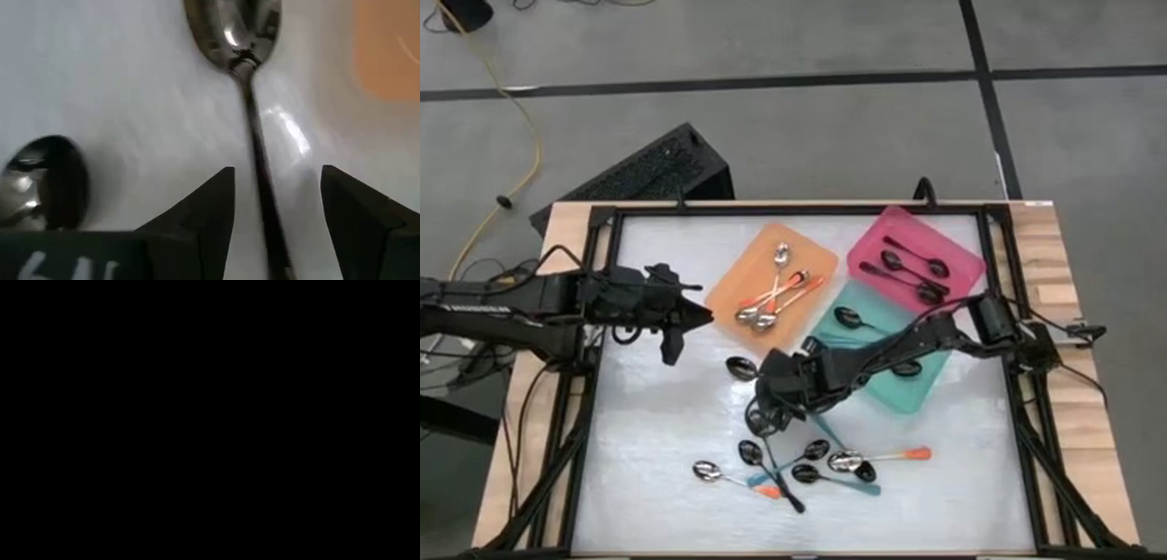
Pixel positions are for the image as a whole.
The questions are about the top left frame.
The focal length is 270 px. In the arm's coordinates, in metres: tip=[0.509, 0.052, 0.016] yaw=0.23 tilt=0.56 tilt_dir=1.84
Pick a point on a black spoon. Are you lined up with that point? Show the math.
Black spoon: pixel (246, 58)
Spot straight below the gripper: (273, 180)
Error right in the picture: about -0.012 m
Error up in the picture: about 0.055 m
Picture right, in the arm's axes = (cos(yaw), sin(yaw)) = (cos(0.23), sin(0.23)) = (0.974, 0.228)
Picture up, in the arm's axes = (-sin(yaw), cos(yaw)) = (-0.228, 0.974)
Move = error right * picture right + error up * picture up = -0.012 * (0.974, 0.228) + 0.055 * (-0.228, 0.974) = (-0.024, 0.051) m
Goal = tip + move = (0.509, 0.052) + (-0.024, 0.051) = (0.485, 0.103) m
Length of the move = sqrt((-0.024)^2 + 0.051^2) = 0.056 m
Lined up (within 0.02 m)? 0.056 >= 0.02, so no
